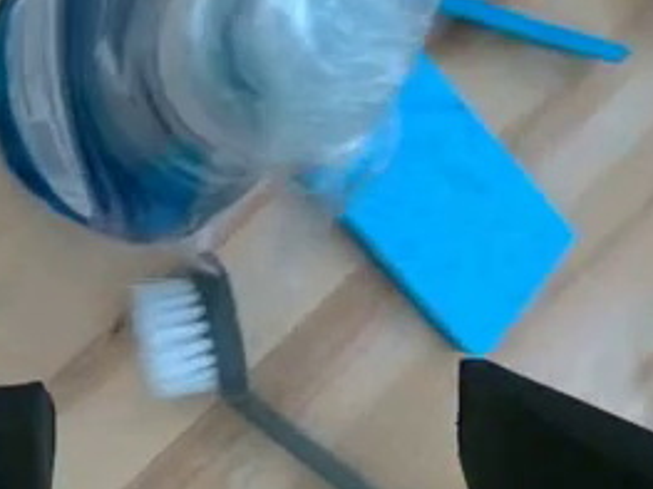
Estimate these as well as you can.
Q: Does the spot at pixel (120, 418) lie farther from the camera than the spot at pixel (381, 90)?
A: yep
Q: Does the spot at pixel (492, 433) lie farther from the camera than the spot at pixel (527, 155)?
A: nope
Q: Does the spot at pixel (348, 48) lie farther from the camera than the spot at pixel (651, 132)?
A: nope
